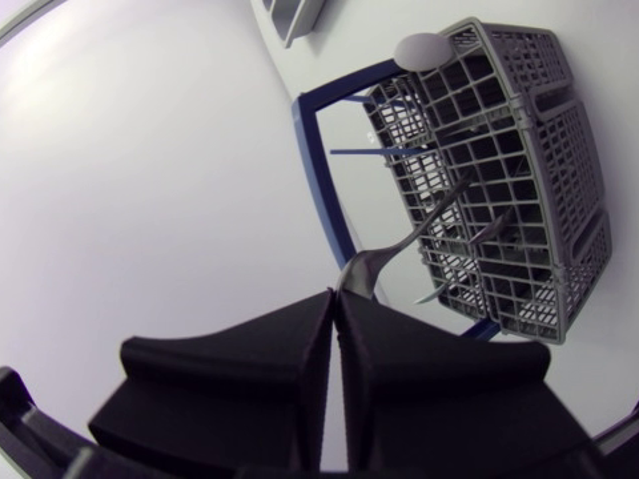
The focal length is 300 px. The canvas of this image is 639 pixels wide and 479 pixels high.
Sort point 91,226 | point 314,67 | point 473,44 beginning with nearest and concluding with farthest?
point 473,44 < point 314,67 < point 91,226

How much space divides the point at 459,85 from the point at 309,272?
622mm

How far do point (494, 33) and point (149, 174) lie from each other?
74.2 cm

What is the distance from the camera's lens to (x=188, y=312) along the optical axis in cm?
65.9

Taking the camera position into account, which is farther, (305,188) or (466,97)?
(305,188)

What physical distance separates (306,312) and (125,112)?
0.832 metres

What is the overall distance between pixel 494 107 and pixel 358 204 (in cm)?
52.0

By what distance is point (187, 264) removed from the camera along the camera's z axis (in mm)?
665

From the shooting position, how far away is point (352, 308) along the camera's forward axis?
8.2 cm

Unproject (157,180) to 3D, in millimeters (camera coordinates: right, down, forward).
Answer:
(-397, -137, 653)

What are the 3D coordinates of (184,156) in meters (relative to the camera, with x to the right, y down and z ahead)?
(-0.336, -0.199, 0.672)

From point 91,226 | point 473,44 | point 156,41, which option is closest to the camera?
point 473,44

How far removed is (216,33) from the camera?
0.699 m

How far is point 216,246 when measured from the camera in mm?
685

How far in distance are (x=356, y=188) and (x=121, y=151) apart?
597 mm

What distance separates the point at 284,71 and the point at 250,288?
0.546 meters

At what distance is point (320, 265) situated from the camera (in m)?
0.744

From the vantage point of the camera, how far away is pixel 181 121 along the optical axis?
2.203ft

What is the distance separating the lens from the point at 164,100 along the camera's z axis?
66.0cm

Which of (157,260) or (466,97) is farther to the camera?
(157,260)

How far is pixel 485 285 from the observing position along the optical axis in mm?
205

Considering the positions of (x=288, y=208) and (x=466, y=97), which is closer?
(x=466, y=97)

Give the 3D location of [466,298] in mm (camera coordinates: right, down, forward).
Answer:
(128, 54, 240)
